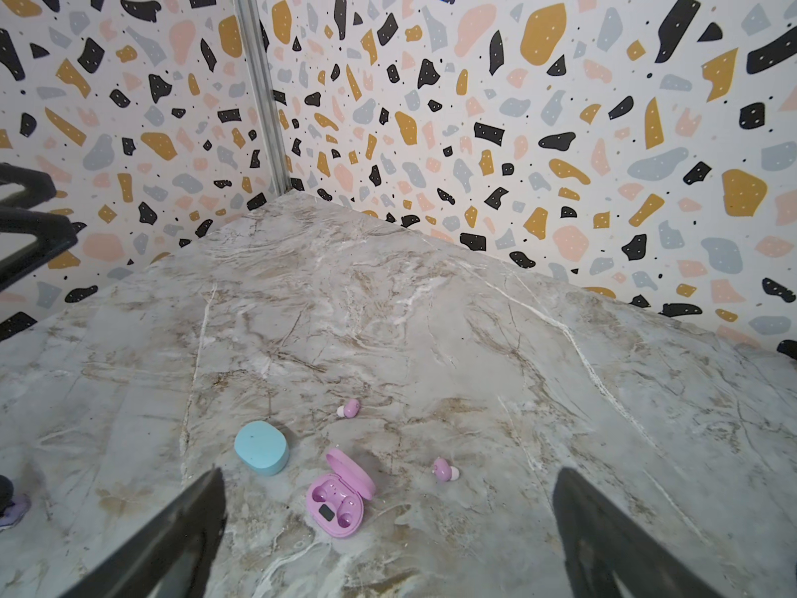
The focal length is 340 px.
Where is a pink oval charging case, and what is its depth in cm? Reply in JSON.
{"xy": [336, 493], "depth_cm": 32.4}
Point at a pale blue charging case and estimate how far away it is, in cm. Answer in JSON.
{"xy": [260, 441], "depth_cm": 35.4}
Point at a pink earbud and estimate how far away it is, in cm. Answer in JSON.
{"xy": [349, 409], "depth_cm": 39.7}
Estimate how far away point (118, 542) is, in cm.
31.1
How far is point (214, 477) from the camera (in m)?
0.089
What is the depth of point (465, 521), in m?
0.323
